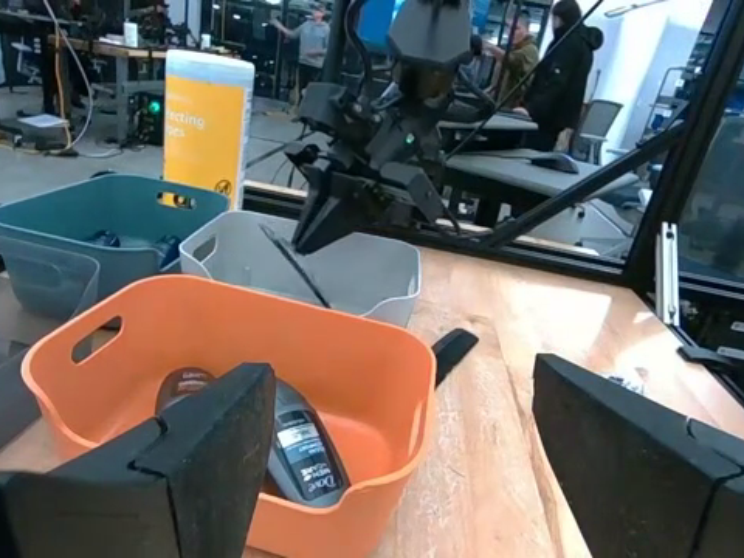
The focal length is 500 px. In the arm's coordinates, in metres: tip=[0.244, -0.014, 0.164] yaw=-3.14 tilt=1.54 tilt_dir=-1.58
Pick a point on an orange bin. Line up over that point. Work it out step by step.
Orange bin: at (199, 323)
Going straight down, the gripper lands: below the picture
Offset right in the picture ≈ -0.104 m
Offset up in the picture ≈ 0.224 m
Picture right, in the arm's axes = (cos(yaw), sin(yaw)) = (cos(-3.14), sin(-3.14)) = (-1.000, -0.002)
Picture up, in the arm's axes = (-sin(yaw), cos(yaw)) = (0.002, -1.000)
Move = offset right * picture right + offset up * picture up = -0.104 * (-1.000, -0.002) + 0.224 * (0.002, -1.000) = (0.104, -0.224) m
Target = tip + move = (0.244, -0.014) + (0.104, -0.224) = (0.348, -0.238) m
Length of the move = sqrt(0.104^2 + (-0.224)^2) = 0.247 m
Lined up to begin with (within 0.02 m)? 0.247 >= 0.02, so no
